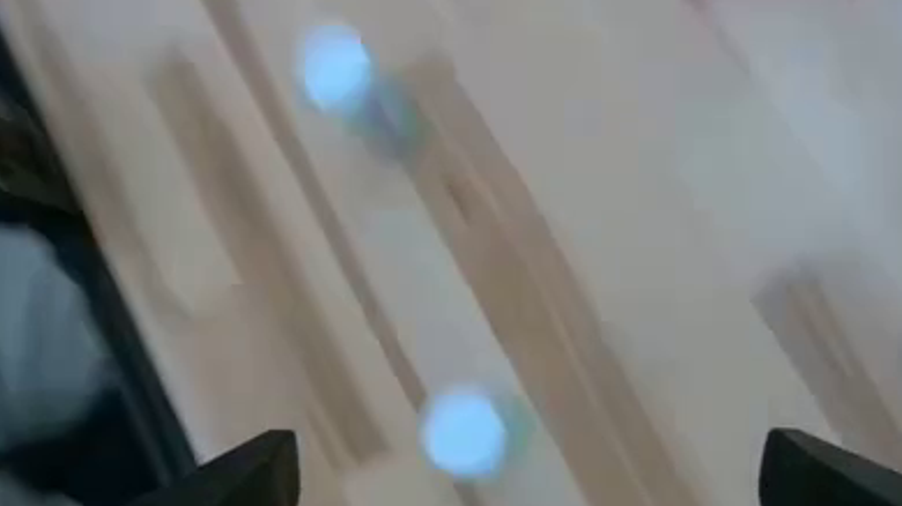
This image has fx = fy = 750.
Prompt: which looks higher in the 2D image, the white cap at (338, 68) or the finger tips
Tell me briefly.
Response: The white cap at (338, 68) is higher in the 2D image.

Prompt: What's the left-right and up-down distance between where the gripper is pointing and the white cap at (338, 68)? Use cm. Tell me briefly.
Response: Move the gripper 5.4 centimetres left and 5.2 centimetres up.

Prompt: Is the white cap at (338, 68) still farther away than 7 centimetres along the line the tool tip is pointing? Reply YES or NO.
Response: YES.

